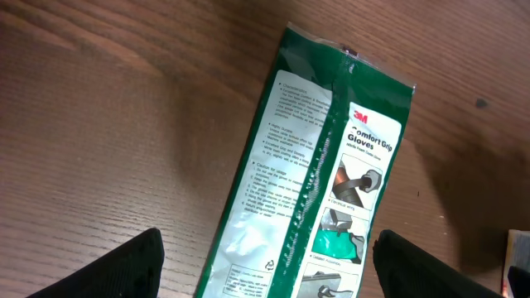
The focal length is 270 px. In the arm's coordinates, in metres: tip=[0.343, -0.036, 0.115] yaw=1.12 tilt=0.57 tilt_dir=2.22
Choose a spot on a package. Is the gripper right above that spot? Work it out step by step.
Package: at (290, 247)
Where the gripper would land: (221, 198)
Error right in the picture ~ 0.055 m
Error up in the picture ~ -0.039 m
Picture right, in the arm's axes = (cos(yaw), sin(yaw)) = (cos(1.12), sin(1.12)) = (0.436, 0.900)
Picture up, in the arm's axes = (-sin(yaw), cos(yaw)) = (-0.900, 0.436)
Move = error right * picture right + error up * picture up = 0.055 * (0.436, 0.900) + (-0.039) * (-0.900, 0.436) = (0.059, 0.032) m
Target = tip + move = (0.343, -0.036) + (0.059, 0.032) = (0.402, -0.004) m
Distance to move = sqrt(0.059**2 + 0.032**2) = 0.067 m
Lined up (within 0.02 m)? 0.067 >= 0.02, so no
